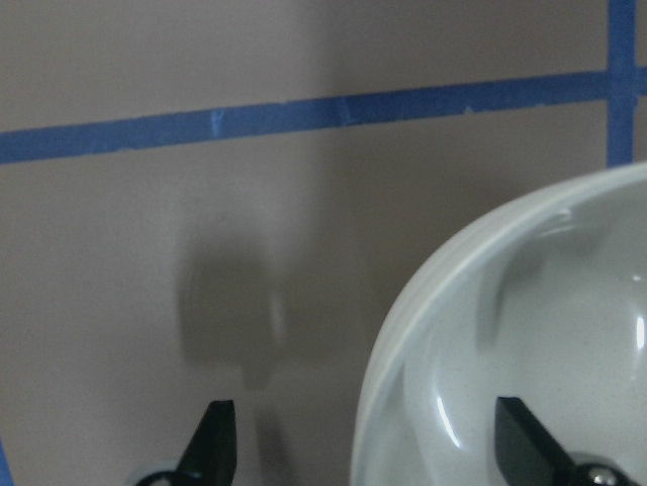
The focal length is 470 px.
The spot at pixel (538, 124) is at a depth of 16.2cm.
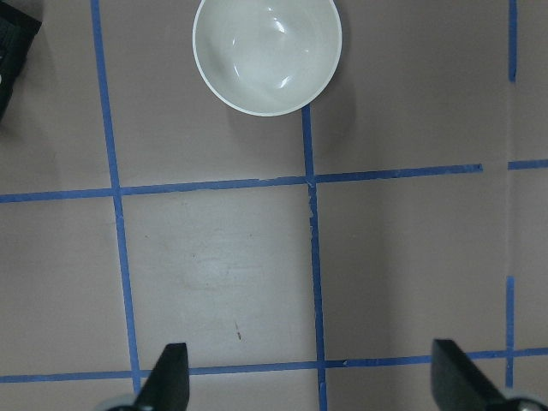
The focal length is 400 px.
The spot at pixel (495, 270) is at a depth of 48.9cm.
